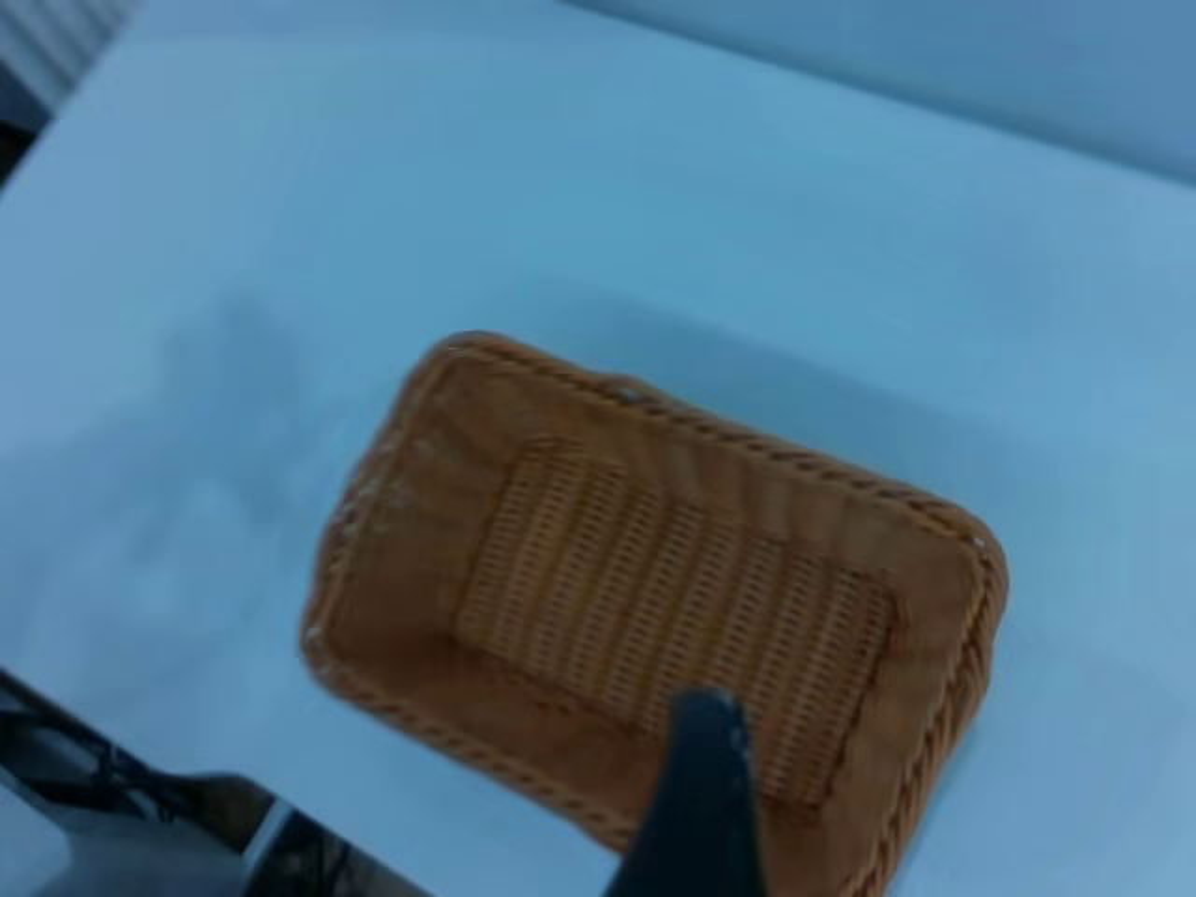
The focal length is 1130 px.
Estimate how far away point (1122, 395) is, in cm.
66.2
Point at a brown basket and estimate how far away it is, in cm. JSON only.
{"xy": [654, 598], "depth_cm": 63.4}
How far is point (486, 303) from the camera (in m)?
0.788
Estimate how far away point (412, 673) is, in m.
0.598
